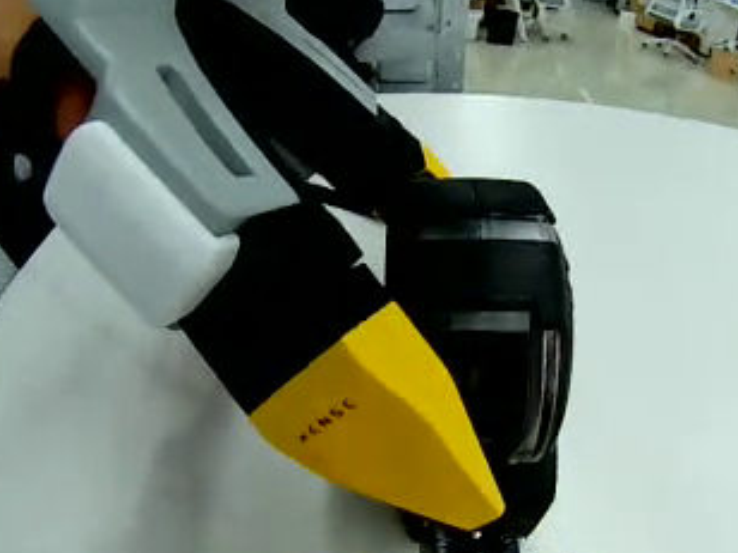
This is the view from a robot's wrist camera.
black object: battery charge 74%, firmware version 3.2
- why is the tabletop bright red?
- it's not red, it's white
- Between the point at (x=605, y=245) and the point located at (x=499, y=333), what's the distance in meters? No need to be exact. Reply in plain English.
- Around 0.17 meters, point to point.
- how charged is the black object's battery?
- its battery is at 74%.
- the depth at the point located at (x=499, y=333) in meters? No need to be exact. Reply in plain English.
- I'd say 0.10 meters.
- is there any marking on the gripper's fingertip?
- yes, there's a short line of small dark characters printed on it.
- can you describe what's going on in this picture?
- a gripper with grey, white and black parts reaches over a white table, next to a bulky black object with some clear or shiny sections. behind the table there's a room with a pale floor, some chairs and a few brown boxes.
